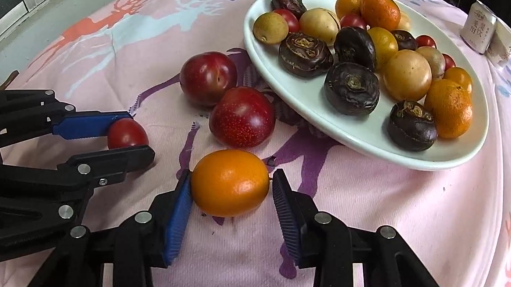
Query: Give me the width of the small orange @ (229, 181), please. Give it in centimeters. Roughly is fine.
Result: 4 cm
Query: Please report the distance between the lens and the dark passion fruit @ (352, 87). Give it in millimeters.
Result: 136 mm
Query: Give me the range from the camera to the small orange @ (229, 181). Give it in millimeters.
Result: 100 mm
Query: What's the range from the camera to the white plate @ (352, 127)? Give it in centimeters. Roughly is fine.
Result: 14 cm
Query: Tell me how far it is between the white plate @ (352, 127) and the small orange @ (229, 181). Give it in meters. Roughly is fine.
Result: 0.10 m
